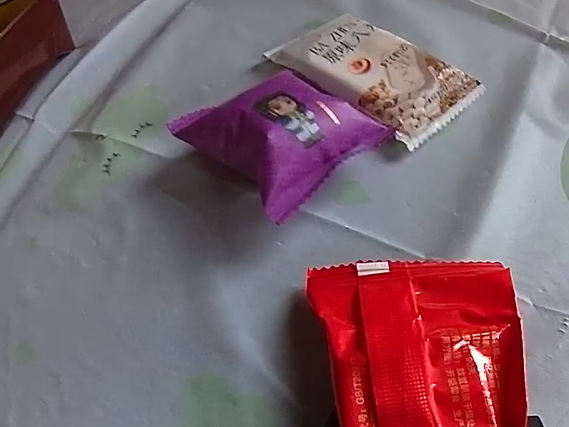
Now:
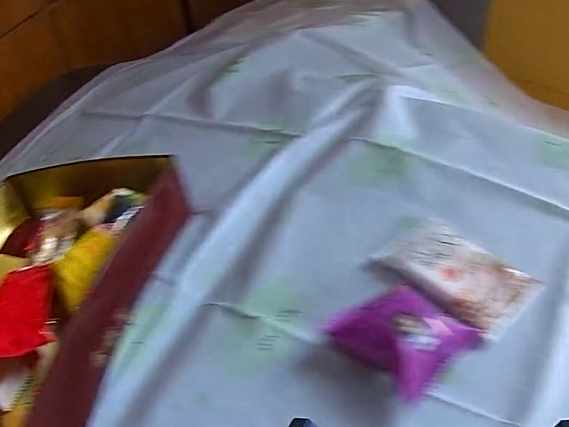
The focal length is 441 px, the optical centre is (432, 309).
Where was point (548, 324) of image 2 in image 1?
[495, 136]
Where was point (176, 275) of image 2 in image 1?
[38, 111]
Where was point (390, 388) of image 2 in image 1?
[257, 206]
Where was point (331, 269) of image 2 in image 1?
[208, 74]
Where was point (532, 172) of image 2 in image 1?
out of view
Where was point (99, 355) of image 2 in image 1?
out of view
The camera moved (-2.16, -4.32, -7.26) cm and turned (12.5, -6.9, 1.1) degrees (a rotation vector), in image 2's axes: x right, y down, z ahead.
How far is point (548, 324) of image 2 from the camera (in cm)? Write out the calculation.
Match in image 1: (495, 136)
Lens distortion: too large to triangulate
Depth by eye ≈ 25.5 cm
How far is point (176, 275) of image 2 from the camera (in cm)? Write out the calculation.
Match in image 1: (38, 111)
Lens distortion: too large to triangulate
Depth by eye ≈ 26.1 cm
